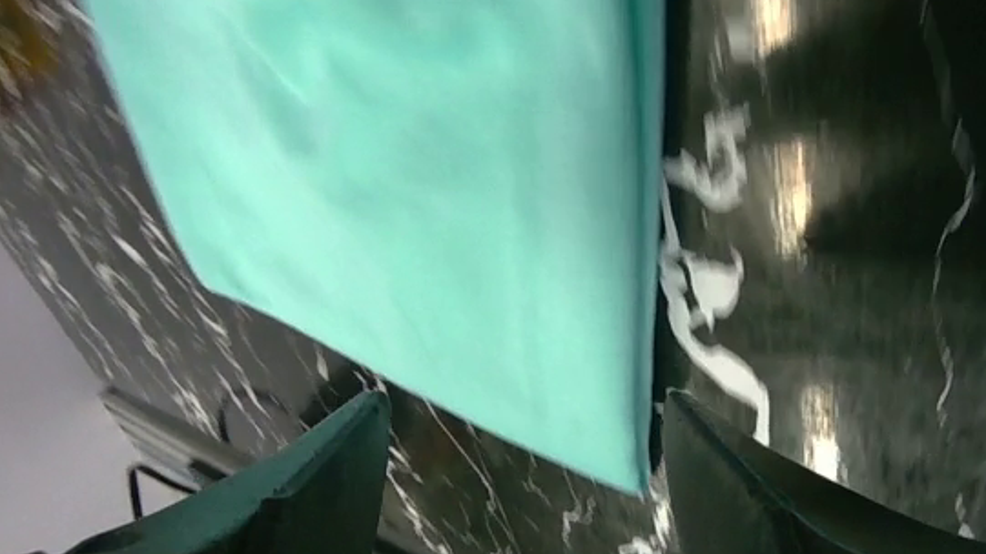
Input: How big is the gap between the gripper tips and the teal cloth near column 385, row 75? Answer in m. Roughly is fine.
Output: 0.09
